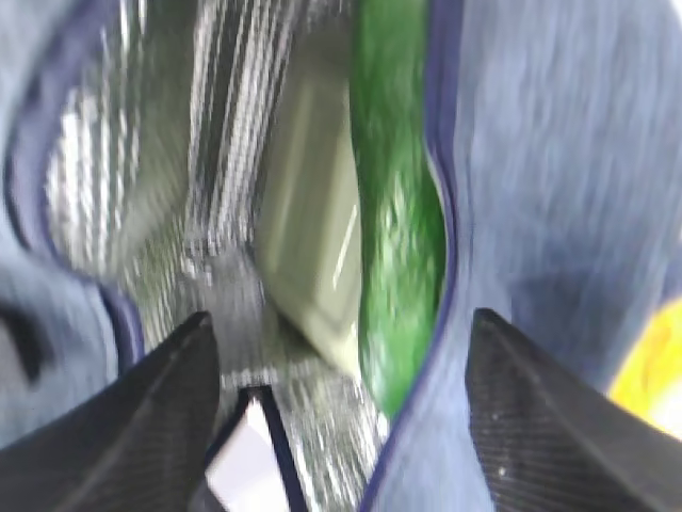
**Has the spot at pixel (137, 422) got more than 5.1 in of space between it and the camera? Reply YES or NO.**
NO

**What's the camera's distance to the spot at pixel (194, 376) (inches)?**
4.0

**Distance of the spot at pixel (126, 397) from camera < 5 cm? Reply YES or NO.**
NO

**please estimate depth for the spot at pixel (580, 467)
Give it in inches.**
2.6

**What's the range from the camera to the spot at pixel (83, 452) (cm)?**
6.7

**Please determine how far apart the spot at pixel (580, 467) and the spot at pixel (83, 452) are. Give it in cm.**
6.3

